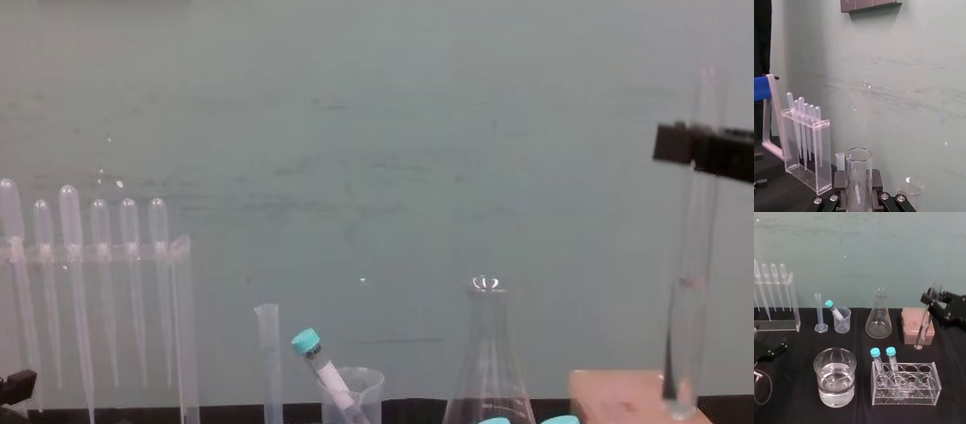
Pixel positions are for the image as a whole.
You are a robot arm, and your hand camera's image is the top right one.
The distance between the lens and point (907, 117) is 82.2 centimetres.
Measured from the camera, the farther of point (831, 52) and the test tube at (859, 177) is point (831, 52).
The photo places point (946, 164) at a depth of 75.5 centimetres.
Along the camera's viewing axis, point (894, 104) is 85.0 centimetres out.
Point (857, 79) sits 96.0 centimetres from the camera.
The vector from the test tube at (859, 177) to point (907, 117) has a length of 69.3 centimetres.
Seen from the camera, point (772, 180) lies at a depth of 64.1 centimetres.
Measured from the camera, point (929, 127) is 77.0 centimetres away.
